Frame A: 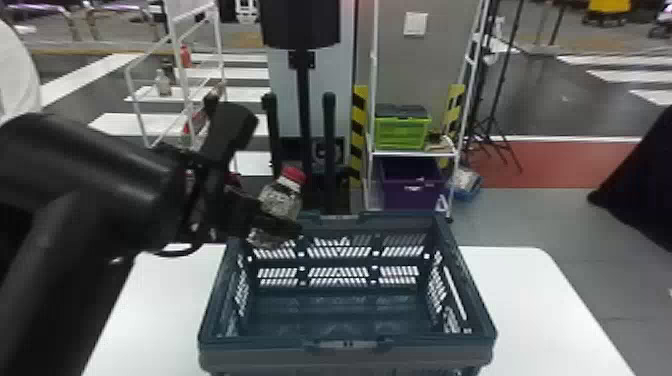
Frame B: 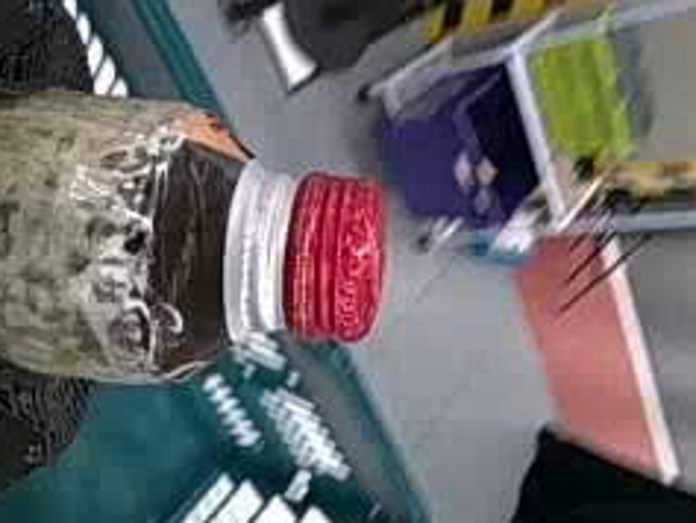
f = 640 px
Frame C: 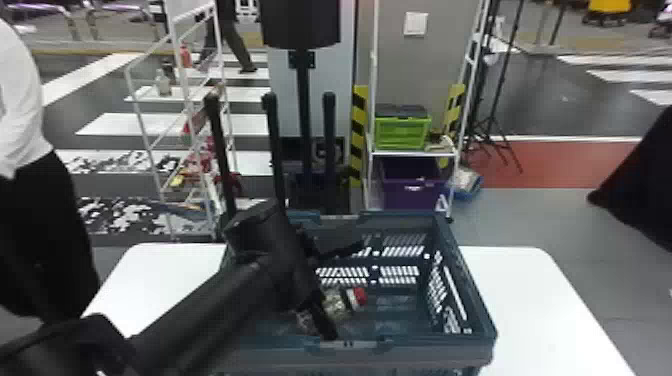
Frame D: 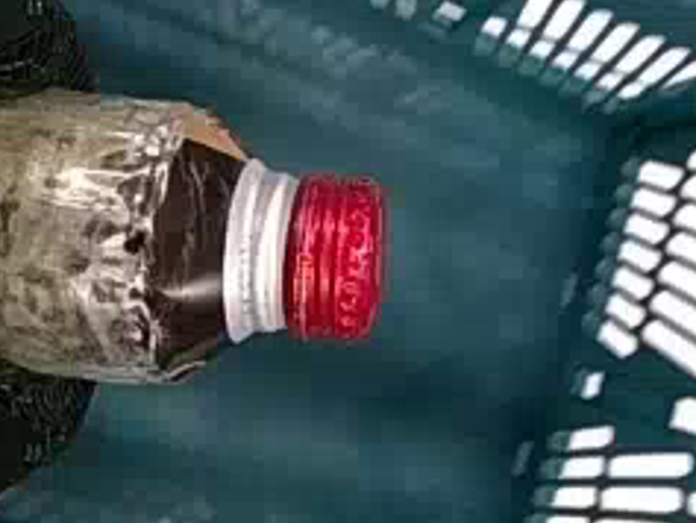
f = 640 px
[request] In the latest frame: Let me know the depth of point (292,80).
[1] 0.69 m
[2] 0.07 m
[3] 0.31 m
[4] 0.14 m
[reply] [3] 0.31 m
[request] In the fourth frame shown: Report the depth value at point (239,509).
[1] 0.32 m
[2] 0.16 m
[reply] [1] 0.32 m
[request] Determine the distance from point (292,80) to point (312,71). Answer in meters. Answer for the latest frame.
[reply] 0.01 m
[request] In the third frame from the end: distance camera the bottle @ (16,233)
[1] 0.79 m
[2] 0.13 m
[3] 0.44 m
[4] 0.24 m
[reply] [2] 0.13 m
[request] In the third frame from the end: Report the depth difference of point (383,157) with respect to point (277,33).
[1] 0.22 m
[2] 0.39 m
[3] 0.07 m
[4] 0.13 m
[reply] [2] 0.39 m
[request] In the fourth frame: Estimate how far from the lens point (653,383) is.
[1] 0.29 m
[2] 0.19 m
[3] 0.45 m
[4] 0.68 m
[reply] [1] 0.29 m
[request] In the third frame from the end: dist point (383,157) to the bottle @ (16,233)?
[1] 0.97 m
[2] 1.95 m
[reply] [2] 1.95 m
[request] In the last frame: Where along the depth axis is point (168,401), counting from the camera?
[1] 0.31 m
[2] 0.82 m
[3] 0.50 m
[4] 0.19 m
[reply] [1] 0.31 m
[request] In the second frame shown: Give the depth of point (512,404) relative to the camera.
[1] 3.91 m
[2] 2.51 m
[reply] [2] 2.51 m
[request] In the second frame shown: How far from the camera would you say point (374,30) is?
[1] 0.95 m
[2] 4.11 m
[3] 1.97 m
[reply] [3] 1.97 m
